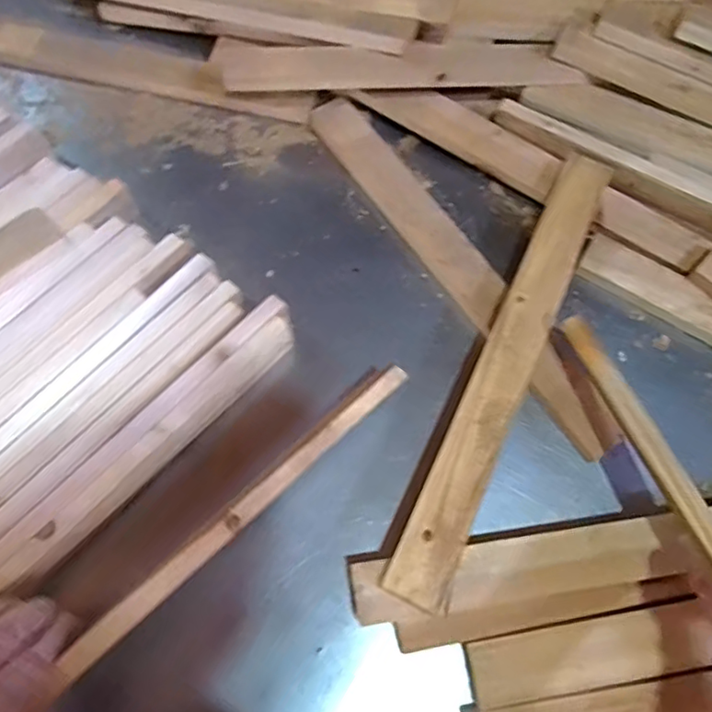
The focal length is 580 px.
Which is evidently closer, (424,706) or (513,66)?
(424,706)

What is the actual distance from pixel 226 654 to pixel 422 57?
65.1 cm

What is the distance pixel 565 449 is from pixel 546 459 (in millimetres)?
20

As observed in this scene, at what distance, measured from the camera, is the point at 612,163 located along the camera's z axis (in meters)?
0.657

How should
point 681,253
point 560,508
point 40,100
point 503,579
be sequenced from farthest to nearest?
point 40,100 > point 681,253 > point 560,508 > point 503,579

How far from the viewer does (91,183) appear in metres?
0.611

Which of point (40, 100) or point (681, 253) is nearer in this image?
point (681, 253)

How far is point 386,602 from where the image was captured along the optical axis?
1.584 ft

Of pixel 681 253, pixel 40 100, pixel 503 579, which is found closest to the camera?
pixel 503 579

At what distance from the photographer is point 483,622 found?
486mm

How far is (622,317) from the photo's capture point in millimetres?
626

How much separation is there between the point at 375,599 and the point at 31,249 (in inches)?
17.93

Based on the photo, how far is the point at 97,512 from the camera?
49.5 cm

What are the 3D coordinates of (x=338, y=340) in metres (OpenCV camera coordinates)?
(-0.019, -0.016, 0.618)

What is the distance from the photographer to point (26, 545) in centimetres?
47.4

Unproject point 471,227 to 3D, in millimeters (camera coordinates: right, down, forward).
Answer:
(133, -148, 667)

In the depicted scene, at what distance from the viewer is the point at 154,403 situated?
0.519m

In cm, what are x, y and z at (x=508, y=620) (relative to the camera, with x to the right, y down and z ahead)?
(12.9, 22.4, 49.0)

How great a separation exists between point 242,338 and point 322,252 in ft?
0.513

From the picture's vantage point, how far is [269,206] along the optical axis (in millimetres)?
662

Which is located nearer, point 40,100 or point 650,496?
point 650,496

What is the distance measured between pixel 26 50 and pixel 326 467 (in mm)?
659

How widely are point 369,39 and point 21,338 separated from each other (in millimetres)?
493
